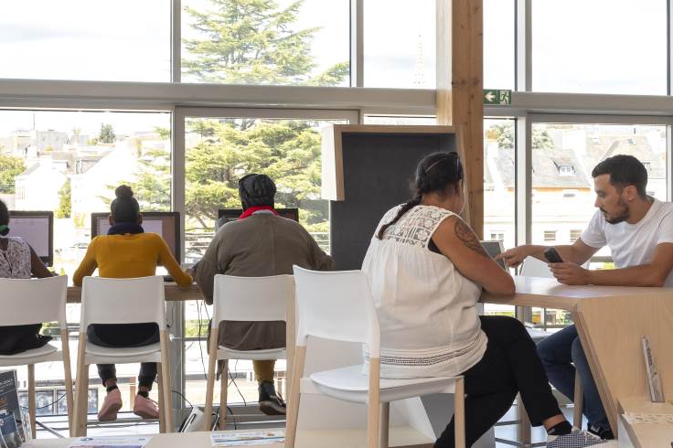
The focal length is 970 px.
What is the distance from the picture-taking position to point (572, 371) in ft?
13.1

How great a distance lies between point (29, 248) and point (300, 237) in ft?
4.60

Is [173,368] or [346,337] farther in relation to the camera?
[173,368]

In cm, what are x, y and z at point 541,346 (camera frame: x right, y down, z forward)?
(86, 52, 408)

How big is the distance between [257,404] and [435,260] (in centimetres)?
330

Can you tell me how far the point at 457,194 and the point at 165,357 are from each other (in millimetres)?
1959

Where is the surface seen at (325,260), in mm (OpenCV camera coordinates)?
(-61, 193, 5162)

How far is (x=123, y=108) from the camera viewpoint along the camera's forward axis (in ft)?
20.1

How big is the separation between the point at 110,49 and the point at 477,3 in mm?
2329

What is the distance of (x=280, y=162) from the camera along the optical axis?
20.7ft

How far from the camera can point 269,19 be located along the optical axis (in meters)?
6.46

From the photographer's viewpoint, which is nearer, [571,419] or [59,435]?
[59,435]

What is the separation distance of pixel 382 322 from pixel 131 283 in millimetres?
1870

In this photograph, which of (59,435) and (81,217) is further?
(81,217)

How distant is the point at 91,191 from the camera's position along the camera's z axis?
6.12 meters

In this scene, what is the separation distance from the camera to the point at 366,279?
110 inches

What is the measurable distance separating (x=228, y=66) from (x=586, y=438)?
4.02 m

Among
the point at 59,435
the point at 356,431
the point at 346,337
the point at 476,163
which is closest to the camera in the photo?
the point at 346,337

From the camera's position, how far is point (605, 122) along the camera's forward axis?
699 centimetres

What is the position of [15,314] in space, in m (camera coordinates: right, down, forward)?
(-1.52, 0.43, 4.56)

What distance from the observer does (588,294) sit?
9.40 feet

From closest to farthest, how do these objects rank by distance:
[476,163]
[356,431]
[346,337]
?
[346,337] → [356,431] → [476,163]

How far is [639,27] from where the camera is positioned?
7.10 meters
